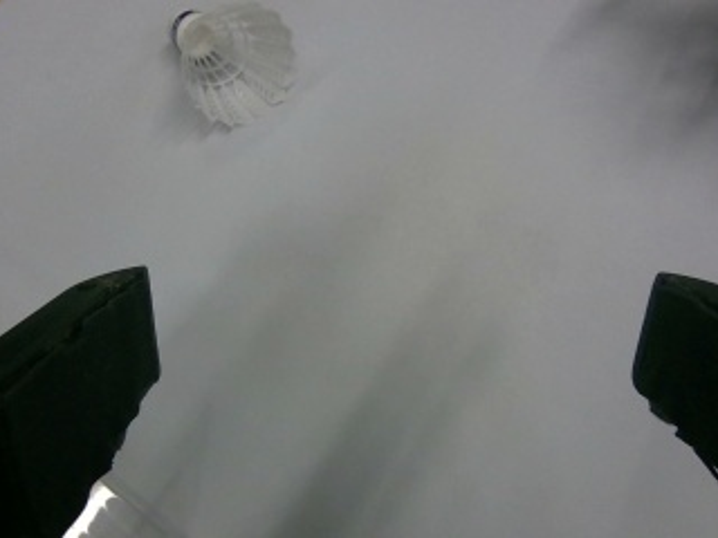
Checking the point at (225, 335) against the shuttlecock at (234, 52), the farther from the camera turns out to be the shuttlecock at (234, 52).
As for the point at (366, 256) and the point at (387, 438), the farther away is the point at (366, 256).
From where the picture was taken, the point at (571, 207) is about 9.9 inches away.
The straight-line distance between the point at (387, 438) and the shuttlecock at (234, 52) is 9.1 inches.
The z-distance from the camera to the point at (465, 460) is 8.0 inches.
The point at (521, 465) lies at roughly 7.9 inches from the camera.
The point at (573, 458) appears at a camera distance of 8.0 inches.
